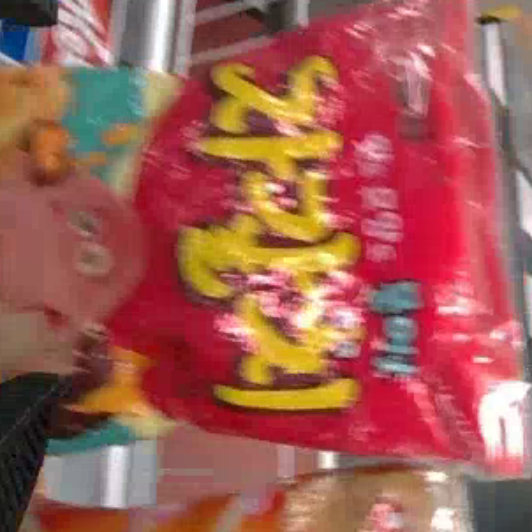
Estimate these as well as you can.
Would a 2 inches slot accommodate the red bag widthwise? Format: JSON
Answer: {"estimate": false}
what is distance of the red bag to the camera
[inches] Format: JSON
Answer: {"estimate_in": 8.5}
